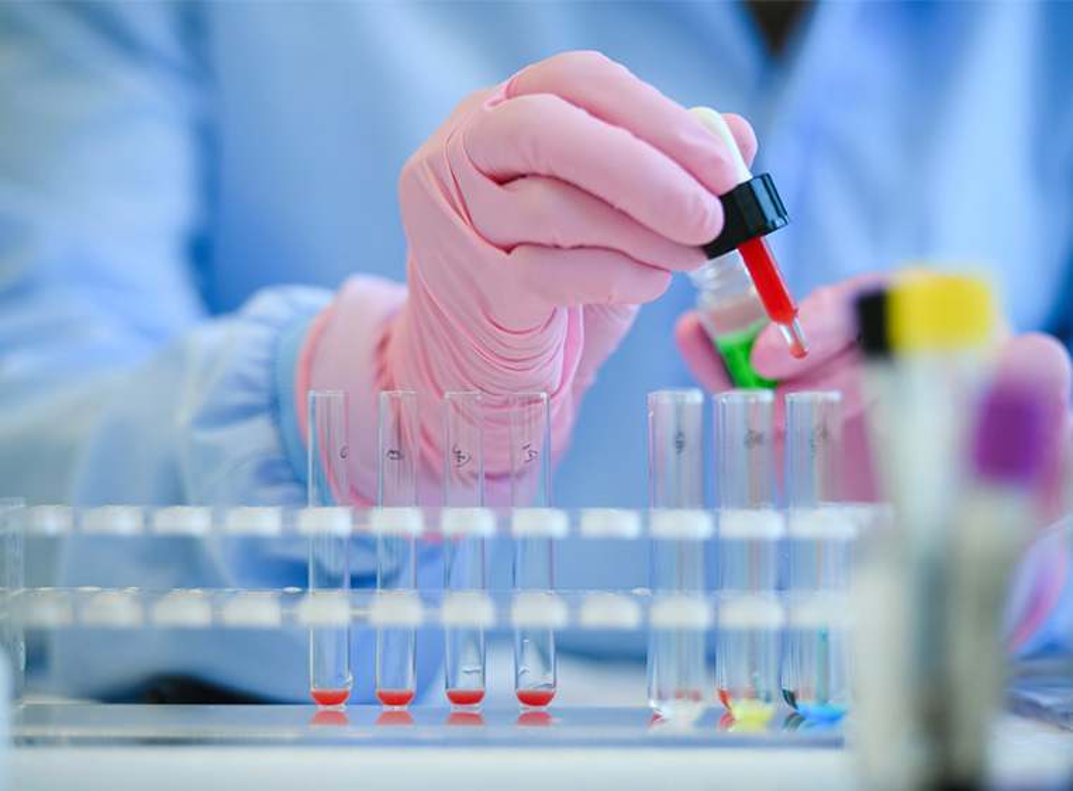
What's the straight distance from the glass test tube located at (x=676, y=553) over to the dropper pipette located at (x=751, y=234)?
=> 8.6 centimetres
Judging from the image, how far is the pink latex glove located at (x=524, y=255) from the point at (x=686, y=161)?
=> Around 5.2 centimetres, point to point.
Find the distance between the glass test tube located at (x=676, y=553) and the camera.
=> The depth is 36.6 centimetres.
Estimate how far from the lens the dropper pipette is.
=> 37.9 centimetres from the camera.
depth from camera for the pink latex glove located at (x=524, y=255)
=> Depth: 40.1 centimetres.
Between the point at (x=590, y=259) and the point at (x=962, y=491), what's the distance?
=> My estimate is 16.1 centimetres.
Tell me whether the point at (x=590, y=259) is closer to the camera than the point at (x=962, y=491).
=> no
